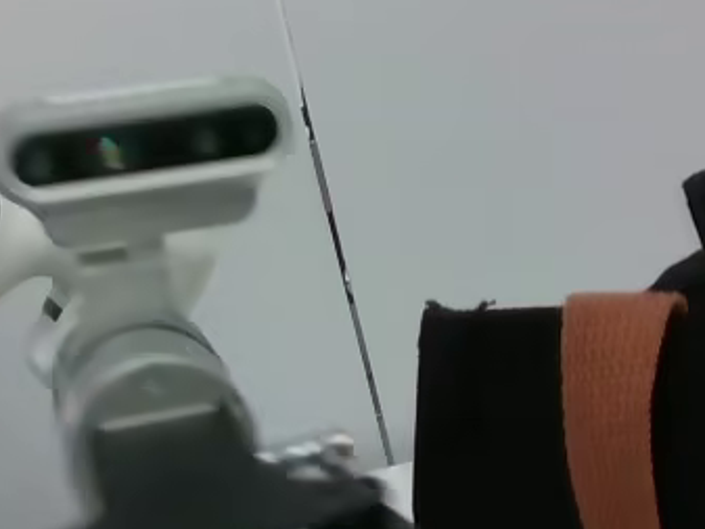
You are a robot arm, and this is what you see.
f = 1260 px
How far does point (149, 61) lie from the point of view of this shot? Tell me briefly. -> Roughly 76.6 cm.
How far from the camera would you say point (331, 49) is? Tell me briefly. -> 77.7 cm or so.
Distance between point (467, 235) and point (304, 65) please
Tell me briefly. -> Around 14.8 cm.
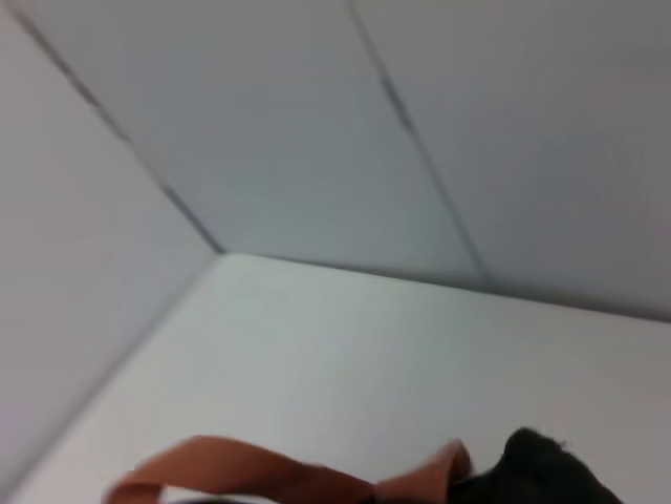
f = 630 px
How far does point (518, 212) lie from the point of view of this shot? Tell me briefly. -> Roughly 46.8 cm.
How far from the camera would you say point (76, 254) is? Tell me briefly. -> 72.3 cm or so.
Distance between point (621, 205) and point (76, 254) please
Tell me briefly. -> Around 57.4 cm.
